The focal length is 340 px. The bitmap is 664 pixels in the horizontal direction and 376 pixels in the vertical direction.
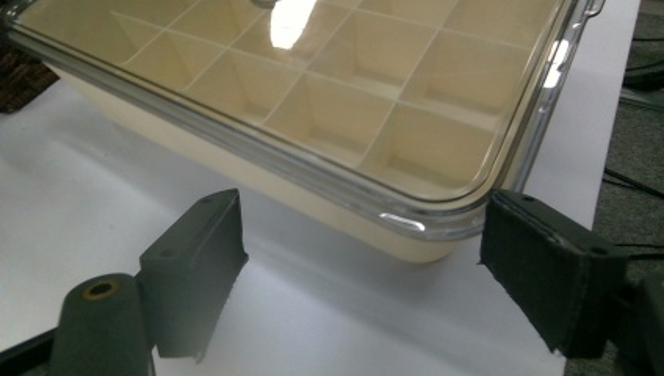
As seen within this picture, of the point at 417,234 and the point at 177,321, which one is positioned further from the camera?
the point at 417,234

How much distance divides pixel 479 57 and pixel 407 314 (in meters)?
0.149

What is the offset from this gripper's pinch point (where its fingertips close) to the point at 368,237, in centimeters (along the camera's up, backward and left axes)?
(-1.7, -6.6, -1.1)

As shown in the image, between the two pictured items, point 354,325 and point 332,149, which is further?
point 332,149

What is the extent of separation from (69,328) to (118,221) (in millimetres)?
189

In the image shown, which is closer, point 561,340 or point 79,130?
point 561,340

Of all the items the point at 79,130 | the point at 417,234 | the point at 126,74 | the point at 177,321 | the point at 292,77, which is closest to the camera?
the point at 177,321

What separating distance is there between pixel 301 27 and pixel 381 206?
7.51 inches

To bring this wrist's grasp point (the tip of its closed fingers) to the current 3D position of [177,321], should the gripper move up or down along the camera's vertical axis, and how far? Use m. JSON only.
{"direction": "down", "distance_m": 0.017}

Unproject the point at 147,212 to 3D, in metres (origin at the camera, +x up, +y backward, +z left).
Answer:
(-0.015, -0.216, 0.117)

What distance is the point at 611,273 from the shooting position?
63mm

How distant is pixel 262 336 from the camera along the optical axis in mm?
171

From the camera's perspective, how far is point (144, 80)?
0.163m

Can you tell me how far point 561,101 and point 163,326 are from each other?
260 mm

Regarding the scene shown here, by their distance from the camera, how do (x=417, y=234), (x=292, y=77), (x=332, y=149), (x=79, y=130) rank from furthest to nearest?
(x=79, y=130)
(x=332, y=149)
(x=292, y=77)
(x=417, y=234)

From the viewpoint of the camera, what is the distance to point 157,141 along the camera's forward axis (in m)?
0.239

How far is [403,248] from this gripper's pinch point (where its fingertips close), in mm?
62

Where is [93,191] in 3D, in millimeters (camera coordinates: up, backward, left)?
(-2, -229, 161)

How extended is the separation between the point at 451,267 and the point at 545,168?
0.287 ft

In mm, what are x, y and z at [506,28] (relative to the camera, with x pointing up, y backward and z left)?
(107, -227, -118)

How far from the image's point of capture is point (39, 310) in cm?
19.1

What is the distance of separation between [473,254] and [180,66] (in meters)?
0.232

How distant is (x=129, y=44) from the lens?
0.251 meters

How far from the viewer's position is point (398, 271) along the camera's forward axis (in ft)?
0.590

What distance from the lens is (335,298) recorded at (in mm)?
177

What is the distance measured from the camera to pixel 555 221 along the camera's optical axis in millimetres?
75

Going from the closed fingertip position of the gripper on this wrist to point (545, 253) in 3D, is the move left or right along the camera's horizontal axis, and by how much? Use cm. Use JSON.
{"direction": "right", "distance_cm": 3.7}
